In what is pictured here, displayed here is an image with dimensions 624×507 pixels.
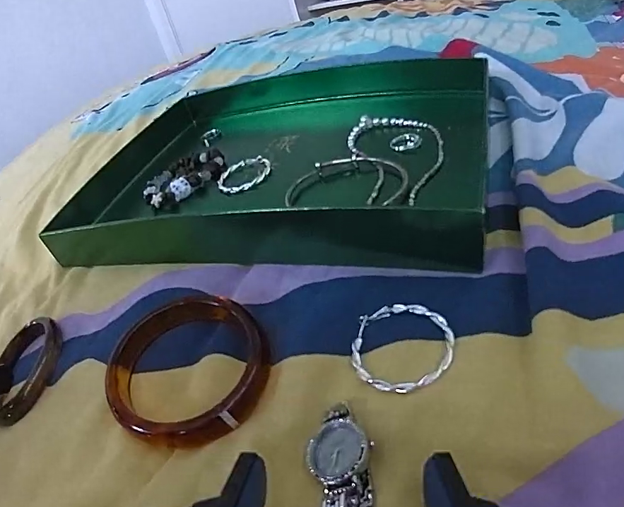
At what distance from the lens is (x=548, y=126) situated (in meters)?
0.254

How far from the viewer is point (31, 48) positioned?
5.278 feet

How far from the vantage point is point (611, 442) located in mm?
101

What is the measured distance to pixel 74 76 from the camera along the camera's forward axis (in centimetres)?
187.2

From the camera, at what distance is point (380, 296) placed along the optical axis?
18.2 cm

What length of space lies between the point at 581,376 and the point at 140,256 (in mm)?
240

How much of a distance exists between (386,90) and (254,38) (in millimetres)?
648

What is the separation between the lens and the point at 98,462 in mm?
155

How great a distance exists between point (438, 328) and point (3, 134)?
2.111 m

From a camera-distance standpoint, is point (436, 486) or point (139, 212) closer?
point (436, 486)

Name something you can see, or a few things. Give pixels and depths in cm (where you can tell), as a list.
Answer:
- green tray (282,240): 20.9 cm
- dark brown bangle (24,378)
- twisted silver bracelet (403,347)
- silver watch (342,494): 12.0 cm
- amber bangle (190,367)

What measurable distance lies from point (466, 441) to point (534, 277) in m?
0.073

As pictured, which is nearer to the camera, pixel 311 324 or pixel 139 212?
pixel 311 324

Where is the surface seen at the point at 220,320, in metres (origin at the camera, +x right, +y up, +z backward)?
(-0.043, -0.030, -0.198)

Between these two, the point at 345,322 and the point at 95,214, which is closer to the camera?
the point at 345,322

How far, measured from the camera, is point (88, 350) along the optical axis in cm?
21.0

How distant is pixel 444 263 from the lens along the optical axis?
182 mm

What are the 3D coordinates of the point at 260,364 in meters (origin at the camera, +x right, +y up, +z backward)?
(-0.021, -0.044, -0.168)
